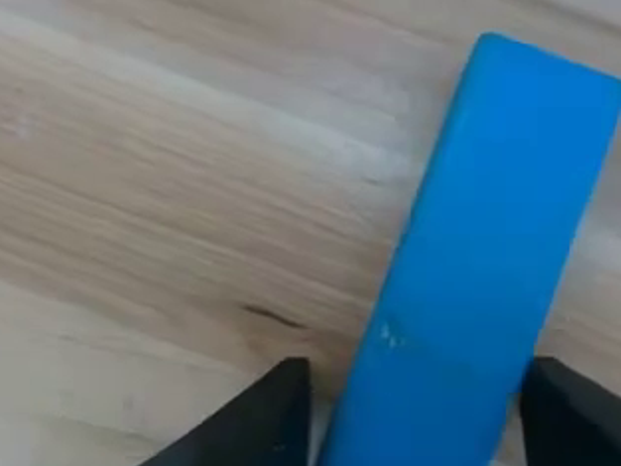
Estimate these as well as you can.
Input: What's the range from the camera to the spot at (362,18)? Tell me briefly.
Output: Maybe 111 mm.
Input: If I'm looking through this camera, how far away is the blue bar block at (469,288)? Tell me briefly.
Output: About 90 mm from the camera.
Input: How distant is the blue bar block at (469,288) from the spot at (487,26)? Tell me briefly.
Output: Looks like 49 mm.
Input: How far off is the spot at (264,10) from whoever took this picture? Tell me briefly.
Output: Roughly 112 mm from the viewpoint.
